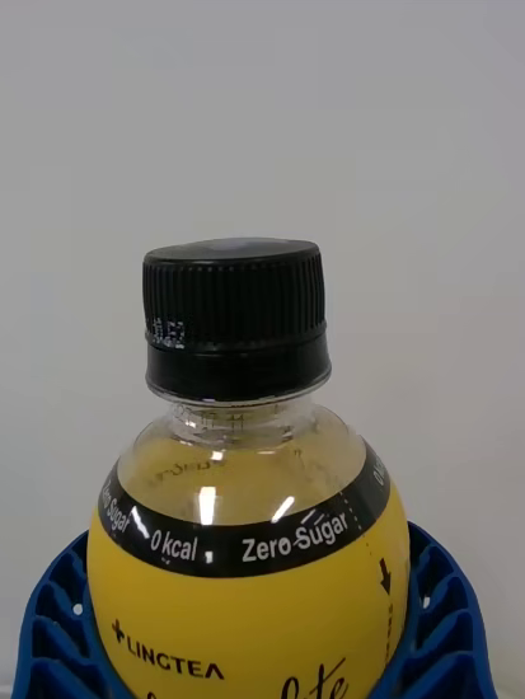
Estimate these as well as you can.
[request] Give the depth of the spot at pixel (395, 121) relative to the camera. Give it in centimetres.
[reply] 23.3 cm.
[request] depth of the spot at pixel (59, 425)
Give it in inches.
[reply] 11.6 in.
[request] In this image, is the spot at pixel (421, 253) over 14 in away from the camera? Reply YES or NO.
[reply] NO.
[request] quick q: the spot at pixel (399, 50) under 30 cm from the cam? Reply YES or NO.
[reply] YES.
